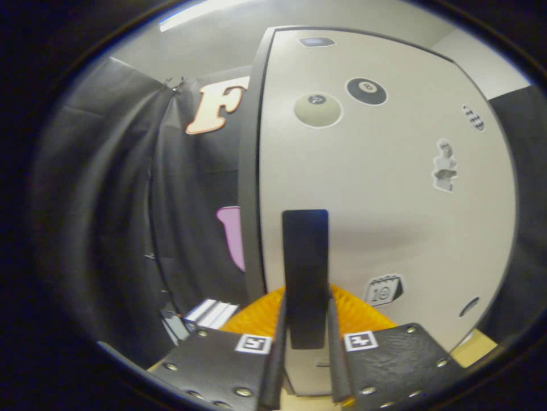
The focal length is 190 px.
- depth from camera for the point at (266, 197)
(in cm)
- Close to 14.9 cm.
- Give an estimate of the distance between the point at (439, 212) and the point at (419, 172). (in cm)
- It comes to 4.8 cm.
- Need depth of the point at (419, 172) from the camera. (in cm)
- 12.5 cm from the camera.
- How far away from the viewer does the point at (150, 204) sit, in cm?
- Looks like 68.8 cm.
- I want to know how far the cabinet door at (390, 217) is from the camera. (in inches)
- Looks like 5.2 in.
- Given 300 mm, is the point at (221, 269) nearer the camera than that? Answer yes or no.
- no
